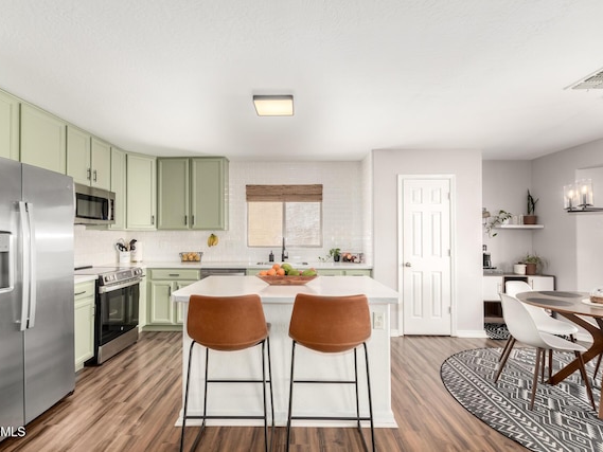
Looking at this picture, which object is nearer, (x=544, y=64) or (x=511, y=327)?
(x=544, y=64)

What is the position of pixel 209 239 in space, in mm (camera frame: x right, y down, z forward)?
(-1452, 215, 5211)

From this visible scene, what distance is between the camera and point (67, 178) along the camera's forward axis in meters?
2.70

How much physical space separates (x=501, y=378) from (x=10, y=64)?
185 inches

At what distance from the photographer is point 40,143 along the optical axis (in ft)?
9.72

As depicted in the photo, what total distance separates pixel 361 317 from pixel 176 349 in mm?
2782

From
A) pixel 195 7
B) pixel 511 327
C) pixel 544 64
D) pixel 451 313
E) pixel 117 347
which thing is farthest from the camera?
pixel 451 313

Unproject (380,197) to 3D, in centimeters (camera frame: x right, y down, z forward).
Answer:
(108, -39, 463)

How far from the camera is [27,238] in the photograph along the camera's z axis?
2.19m

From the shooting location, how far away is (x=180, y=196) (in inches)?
194

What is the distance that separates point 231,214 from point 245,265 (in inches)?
41.0

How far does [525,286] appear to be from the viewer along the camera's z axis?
12.1 ft

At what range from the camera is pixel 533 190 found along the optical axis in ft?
17.4

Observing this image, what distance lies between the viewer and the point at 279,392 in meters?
2.37

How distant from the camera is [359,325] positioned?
6.43 feet

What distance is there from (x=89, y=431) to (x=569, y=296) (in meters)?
4.13

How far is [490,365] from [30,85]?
15.9 feet

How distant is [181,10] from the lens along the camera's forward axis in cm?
173

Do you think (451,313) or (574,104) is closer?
(574,104)

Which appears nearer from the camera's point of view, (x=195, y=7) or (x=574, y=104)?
(x=195, y=7)

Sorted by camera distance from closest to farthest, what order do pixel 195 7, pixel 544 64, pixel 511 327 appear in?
pixel 195 7 < pixel 544 64 < pixel 511 327

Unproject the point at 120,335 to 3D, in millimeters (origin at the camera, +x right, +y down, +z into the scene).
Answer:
(-2055, 1235, 3722)

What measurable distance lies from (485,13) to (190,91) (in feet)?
6.81
